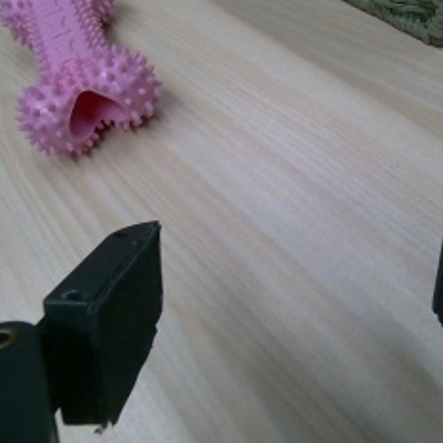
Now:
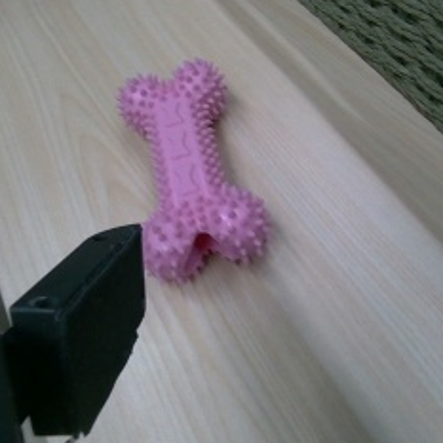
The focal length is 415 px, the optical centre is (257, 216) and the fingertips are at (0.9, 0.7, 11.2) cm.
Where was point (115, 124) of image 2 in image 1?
[8, 50]
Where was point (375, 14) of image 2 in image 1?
out of view
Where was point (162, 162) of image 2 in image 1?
[41, 44]
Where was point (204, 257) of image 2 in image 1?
[98, 130]
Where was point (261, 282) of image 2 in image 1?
[161, 143]
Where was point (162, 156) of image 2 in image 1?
[41, 40]
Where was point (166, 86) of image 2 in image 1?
out of view
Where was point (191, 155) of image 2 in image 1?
[71, 32]
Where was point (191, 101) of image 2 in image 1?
out of view
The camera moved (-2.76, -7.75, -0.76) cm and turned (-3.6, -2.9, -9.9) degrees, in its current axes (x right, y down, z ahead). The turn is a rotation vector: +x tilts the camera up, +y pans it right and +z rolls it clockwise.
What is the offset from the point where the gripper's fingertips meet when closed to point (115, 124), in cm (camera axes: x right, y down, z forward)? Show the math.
Same point in image 1: (8, 50)
Lens distortion: small
Corrected for the turn = (8, 50) rotated by (3.6, 2.9, 9.9) degrees = (63, -15)
Shift in y = -15 - 124 = -139 px
Pixels from centre = -15 - 216 = -231 px
Depth = (focal length * move down - pixels from centre * move ahead) / shift = (415 * (-7.75) - (-231) * (-0.76)) / (-139) = (-3216.25 - 175.56) / (-139) = -3391.81 / (-139) = 24.4 cm
Right of the camera = (x - centre x) * depth / focal length = (115 - 257) * 24.4 / 415 = -8.3 cm
Down from the camera = (y - centre y) * depth / focal length = (124 - 216) * 24.4 / 415 = -5.4 cm
Offset = (right, down, depth) - fingertips = (-8.3, -5.4, 24.4) - (0.9, 0.7, 11.2) = (-9.2, -6.1, 13.2) cm
Is that point where the fingertips would close? no
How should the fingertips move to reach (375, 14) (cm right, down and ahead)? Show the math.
Same point in image 1: out of view, so can't triangulate
Depth by eye ~ 21.2 cm
Right of the camera = (x - centre x) * depth / focal length = (375 - 257) * 21.2 / 415 = 6.0 cm
Down from the camera = (y - centre y) * depth / focal length = (14 - 216) * 21.2 / 415 = -10.3 cm
Offset = (right, down, depth) - fingertips = (6.0, -10.3, 21.2) - (0.9, 0.7, 11.2) = (5.1, -11.0, 10.0) cm
Is that point where the fingertips would close? no
